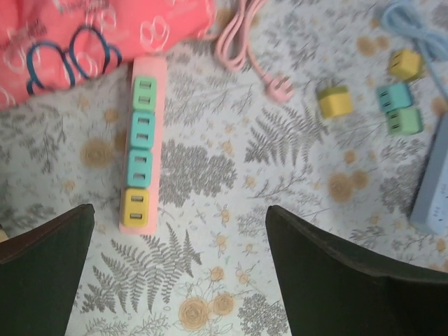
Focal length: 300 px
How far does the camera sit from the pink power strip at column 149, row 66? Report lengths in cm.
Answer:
38.6 centimeters.
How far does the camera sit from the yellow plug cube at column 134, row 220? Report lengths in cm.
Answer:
31.0 centimeters.
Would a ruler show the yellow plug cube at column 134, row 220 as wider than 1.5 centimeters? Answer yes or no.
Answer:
Yes.
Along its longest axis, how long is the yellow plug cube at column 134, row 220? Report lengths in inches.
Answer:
1.6 inches.
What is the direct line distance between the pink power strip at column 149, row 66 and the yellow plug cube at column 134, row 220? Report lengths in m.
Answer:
0.200 meters.
